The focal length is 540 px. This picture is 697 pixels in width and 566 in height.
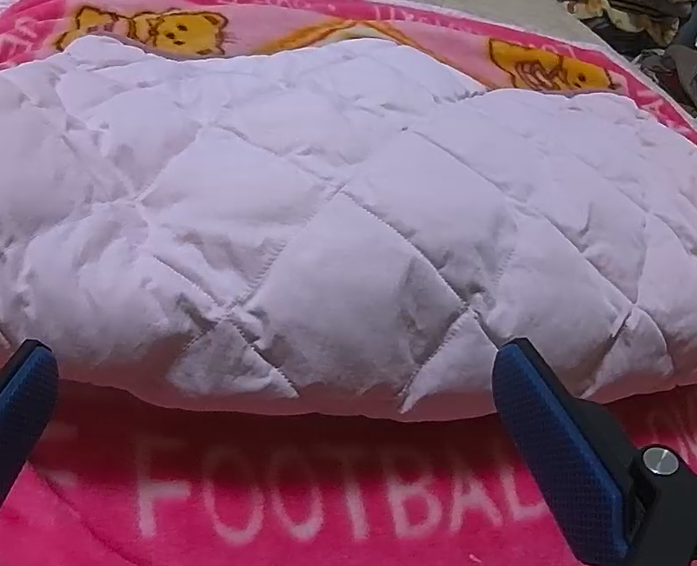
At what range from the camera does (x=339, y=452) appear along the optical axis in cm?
25.3

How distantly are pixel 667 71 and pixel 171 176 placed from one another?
6.136 feet

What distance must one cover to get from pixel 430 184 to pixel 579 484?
17.1 centimetres

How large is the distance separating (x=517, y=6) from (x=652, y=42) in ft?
3.409

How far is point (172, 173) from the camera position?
0.714ft

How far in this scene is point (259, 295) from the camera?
193 mm

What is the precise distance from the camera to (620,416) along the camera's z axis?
299mm

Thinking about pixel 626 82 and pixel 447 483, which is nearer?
pixel 447 483

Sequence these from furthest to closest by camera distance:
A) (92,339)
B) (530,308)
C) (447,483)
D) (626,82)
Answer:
(626,82) → (447,483) → (530,308) → (92,339)

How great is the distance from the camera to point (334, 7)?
2.370ft

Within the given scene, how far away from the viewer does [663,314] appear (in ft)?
0.787

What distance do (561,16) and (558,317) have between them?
1157 mm

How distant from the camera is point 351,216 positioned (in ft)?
0.698

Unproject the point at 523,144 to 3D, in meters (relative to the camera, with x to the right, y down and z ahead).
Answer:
(0.101, -0.075, 0.285)

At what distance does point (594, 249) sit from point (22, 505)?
28.3 centimetres

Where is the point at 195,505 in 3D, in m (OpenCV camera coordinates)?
(-0.064, 0.102, 0.218)

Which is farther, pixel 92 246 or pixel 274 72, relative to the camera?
pixel 274 72

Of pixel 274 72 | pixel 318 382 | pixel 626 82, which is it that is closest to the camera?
pixel 318 382

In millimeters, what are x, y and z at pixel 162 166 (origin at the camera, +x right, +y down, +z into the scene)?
(-82, -51, 223)

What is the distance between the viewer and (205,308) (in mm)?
184

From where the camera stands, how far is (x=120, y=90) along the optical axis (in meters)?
0.261

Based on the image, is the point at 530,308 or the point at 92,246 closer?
the point at 92,246

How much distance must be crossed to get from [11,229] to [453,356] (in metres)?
0.179
